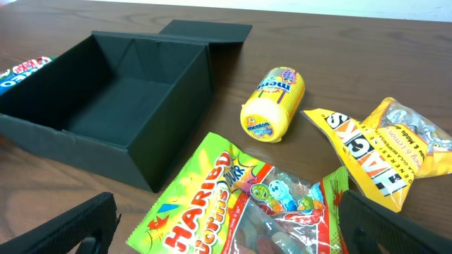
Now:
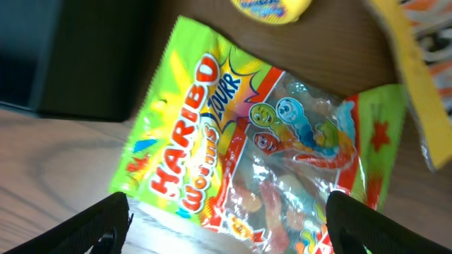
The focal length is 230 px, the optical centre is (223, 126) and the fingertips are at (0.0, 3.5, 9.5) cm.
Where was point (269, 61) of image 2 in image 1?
[264, 161]
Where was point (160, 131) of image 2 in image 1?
[183, 199]
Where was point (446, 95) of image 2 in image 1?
[373, 176]
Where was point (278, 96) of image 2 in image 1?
[270, 180]
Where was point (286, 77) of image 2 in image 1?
[275, 169]
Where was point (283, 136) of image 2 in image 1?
[275, 207]
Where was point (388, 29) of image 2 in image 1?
[330, 141]
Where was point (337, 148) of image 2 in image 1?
[313, 209]
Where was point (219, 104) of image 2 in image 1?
[230, 179]
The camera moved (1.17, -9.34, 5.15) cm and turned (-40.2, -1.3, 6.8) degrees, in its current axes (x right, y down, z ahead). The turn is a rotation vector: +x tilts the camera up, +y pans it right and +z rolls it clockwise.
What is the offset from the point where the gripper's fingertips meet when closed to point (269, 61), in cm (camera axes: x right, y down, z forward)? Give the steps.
Match in image 1: (264, 161)
Lens distortion: small
Corrected for the turn = (264, 161) rotated by (40.2, 1.3, -6.8) degrees = (270, -22)
Parallax in y = -22 - 61 = -83 px
Pixels from centre = -22 - 126 = -148 px
Depth = (focal length · move down - pixels from centre · move ahead) / parallax = (230 · (-9.34) - (-148) · 5.15) / (-83) = (-2148.2 - (-762.2)) / (-83) = -1386 / (-83) = 16.7 cm
Right of the camera = (x - centre x) · depth / focal length = (269 - 223) · 16.7 / 230 = 3.3 cm
Down from the camera = (y - centre y) · depth / focal length = (61 - 126) · 16.7 / 230 = -4.7 cm
From the fingertips = (right, down, depth) - fingertips = (3.3, -4.7, 16.7) - (0.0, 3.5, 9.5) = (3.3, -8.2, 7.2) cm
Is that point where the fingertips would close? no
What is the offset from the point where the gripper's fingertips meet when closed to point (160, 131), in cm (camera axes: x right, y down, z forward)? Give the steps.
Match in image 1: (183, 199)
Lens distortion: small
Corrected for the turn = (183, 199) rotated by (40.2, 1.3, -6.8) degrees = (187, 35)
Parallax in y = 35 - 131 = -96 px
Pixels from centre = 35 - 126 = -91 px
Depth = (focal length · move down - pixels from centre · move ahead) / parallax = (230 · (-9.34) - (-91) · 5.15) / (-96) = (-2148.2 - (-468.65)) / (-96) = -1679.55 / (-96) = 17.5 cm
Right of the camera = (x - centre x) · depth / focal length = (160 - 223) · 17.5 / 230 = -4.8 cm
Down from the camera = (y - centre y) · depth / focal length = (131 - 126) · 17.5 / 230 = 0.4 cm
From the fingertips = (right, down, depth) - fingertips = (-4.8, 0.4, 17.5) - (0.0, 3.5, 9.5) = (-4.8, -3.1, 8.0) cm
Is that point where the fingertips would close? no
